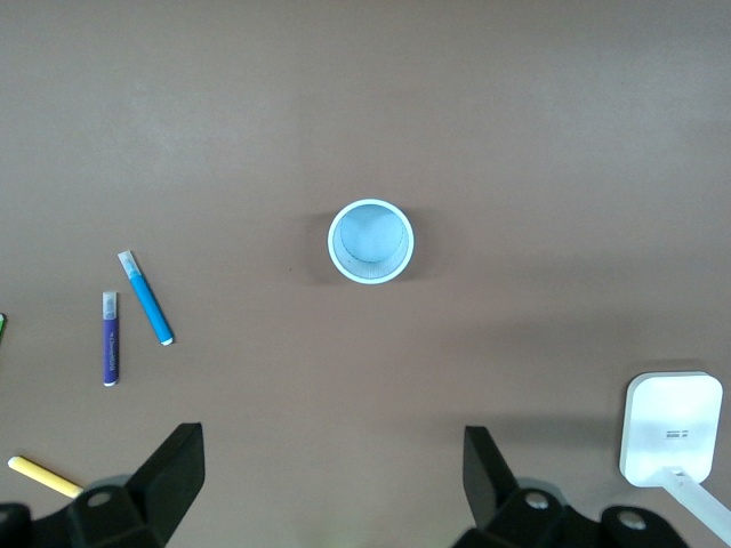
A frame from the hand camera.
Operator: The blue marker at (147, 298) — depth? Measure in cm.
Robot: 57.3 cm
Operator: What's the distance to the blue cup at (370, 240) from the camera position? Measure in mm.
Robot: 555 mm
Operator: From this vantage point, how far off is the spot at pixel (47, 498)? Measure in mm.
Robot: 647 mm
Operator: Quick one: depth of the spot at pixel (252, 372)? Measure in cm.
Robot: 60.2 cm
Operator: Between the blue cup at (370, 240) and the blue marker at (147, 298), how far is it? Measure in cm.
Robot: 30.0 cm
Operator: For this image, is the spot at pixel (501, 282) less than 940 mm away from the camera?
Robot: Yes
